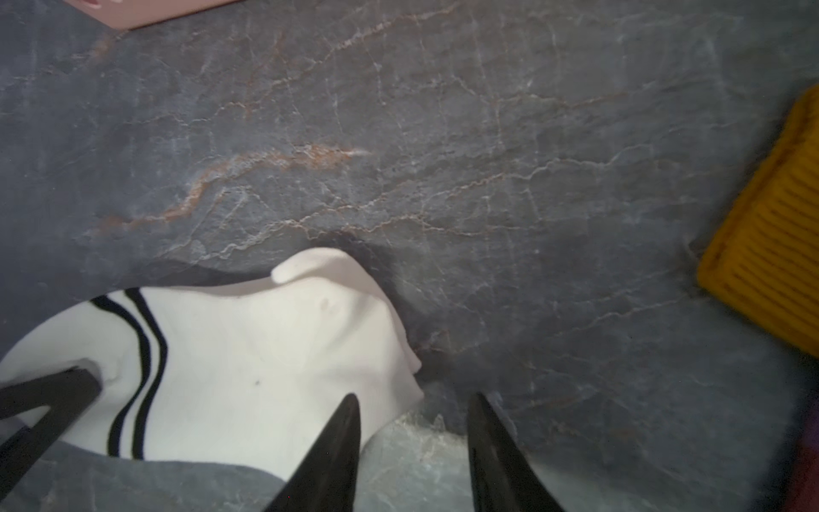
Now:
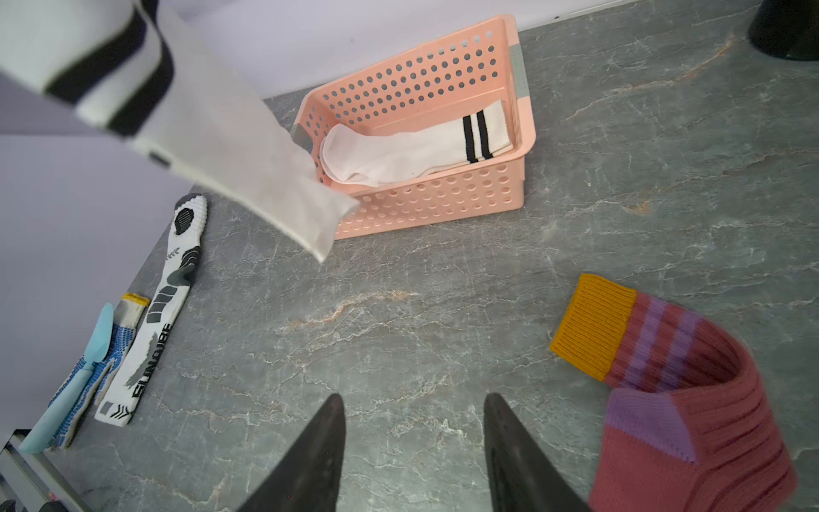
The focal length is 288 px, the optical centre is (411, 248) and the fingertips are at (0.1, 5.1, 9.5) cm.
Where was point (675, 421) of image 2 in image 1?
out of view
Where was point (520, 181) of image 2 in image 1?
out of view
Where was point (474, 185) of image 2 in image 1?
out of view
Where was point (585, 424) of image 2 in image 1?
[751, 437]
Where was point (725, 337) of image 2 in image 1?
out of view
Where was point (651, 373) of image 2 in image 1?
out of view
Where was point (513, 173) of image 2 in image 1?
out of view
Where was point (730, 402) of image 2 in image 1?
out of view
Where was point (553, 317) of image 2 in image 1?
[702, 205]
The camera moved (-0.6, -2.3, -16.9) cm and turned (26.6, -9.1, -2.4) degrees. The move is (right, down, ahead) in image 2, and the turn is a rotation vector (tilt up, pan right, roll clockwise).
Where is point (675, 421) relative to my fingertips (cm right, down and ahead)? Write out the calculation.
Match in image 1: out of view, so can't triangulate
Depth by eye: about 17.7 cm
Right of the camera: about 16.3 cm
Down from the camera: about 10.0 cm
Offset = (right, down, depth) - fingertips = (16.3, 10.0, 17.7) - (0.1, 5.1, 9.5) = (16.2, 4.9, 8.2) cm
If I closed now, would that point be between the fingertips? no
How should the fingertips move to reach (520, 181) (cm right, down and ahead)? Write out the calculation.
Match in image 1: out of view, so can't triangulate
Depth by eye: about 26.1 cm
Right of the camera: about 9.9 cm
Down from the camera: about -5.7 cm
Offset = (right, down, depth) - fingertips = (9.9, -5.7, 26.1) - (0.1, 5.1, 9.5) = (9.8, -10.8, 16.6) cm
If I closed now, would that point be between the fingertips? no
